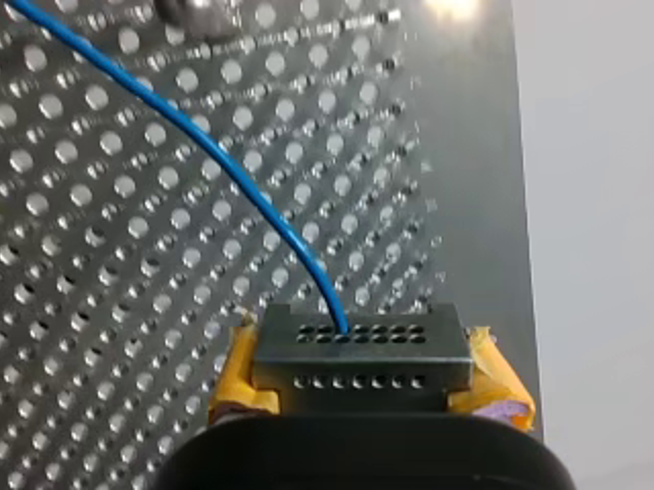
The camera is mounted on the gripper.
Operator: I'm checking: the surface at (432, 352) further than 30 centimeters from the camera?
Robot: no
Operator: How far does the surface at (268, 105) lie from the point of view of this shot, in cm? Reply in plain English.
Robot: Seen from the camera, the surface at (268, 105) lies at a depth of 28.7 centimeters.
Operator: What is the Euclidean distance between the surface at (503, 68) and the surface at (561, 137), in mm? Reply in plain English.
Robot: Measured point to point, the surface at (503, 68) and the surface at (561, 137) are 51 millimeters apart.
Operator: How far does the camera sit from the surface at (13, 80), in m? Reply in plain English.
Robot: Measured from the camera, the surface at (13, 80) is 0.273 meters away.
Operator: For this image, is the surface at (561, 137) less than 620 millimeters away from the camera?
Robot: yes
